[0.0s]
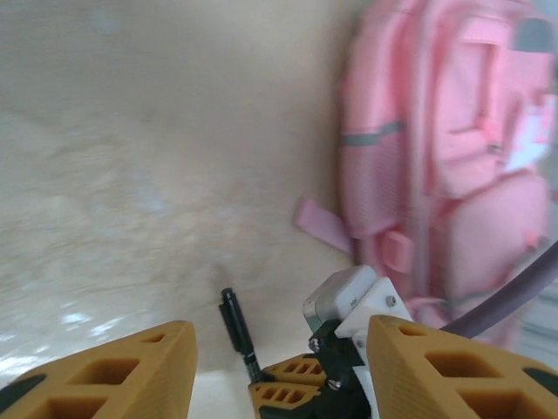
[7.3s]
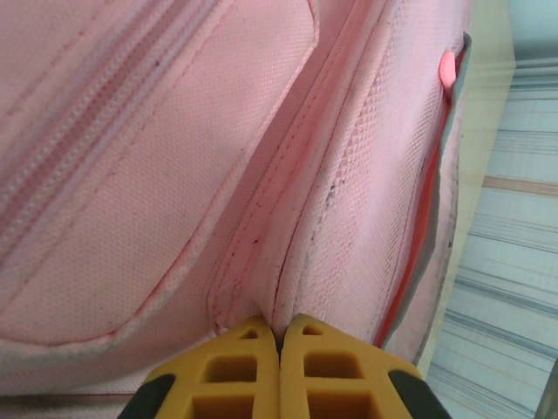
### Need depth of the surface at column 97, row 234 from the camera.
7.2 cm.

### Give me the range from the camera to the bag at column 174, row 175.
8.2 cm.

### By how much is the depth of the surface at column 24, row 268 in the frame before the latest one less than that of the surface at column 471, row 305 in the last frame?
52.1 cm.

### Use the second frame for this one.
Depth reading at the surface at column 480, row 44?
49.9 cm.

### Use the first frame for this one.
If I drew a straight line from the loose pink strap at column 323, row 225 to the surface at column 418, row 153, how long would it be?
10.0 cm.

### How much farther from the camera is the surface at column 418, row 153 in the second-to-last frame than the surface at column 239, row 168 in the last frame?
18.1 cm.

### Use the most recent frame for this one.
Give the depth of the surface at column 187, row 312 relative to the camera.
10.0 cm.

